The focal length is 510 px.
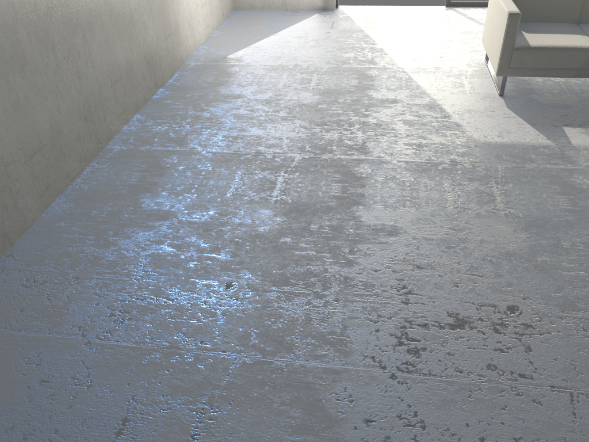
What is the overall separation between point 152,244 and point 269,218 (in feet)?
1.98

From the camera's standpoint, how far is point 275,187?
9.51 ft

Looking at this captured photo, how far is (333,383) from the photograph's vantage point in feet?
6.05

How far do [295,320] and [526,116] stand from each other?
2413 mm

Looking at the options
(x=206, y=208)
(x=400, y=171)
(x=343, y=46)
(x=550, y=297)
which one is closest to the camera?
(x=550, y=297)

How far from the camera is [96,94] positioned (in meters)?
3.24

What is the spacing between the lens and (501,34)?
360cm

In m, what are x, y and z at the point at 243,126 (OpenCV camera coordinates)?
(-0.35, -0.65, 3.54)

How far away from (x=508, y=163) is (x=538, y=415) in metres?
1.71

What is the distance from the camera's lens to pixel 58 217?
275cm

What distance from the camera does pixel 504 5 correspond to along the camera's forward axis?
361cm

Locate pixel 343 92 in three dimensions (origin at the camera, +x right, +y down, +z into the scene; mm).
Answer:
(377, -998, 3961)

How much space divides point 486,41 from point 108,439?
3893 mm

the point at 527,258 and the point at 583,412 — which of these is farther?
the point at 527,258

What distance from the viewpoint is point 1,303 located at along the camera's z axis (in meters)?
2.23

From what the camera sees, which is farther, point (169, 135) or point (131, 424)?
point (169, 135)

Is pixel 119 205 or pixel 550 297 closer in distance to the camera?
pixel 550 297

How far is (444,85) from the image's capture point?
400 cm

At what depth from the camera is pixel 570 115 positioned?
3493 millimetres

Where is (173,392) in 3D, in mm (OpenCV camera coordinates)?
(-434, 616, 1837)

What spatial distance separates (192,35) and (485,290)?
12.4 feet

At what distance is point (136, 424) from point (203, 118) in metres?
2.41

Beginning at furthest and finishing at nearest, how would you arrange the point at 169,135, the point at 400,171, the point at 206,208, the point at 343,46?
the point at 343,46
the point at 169,135
the point at 400,171
the point at 206,208
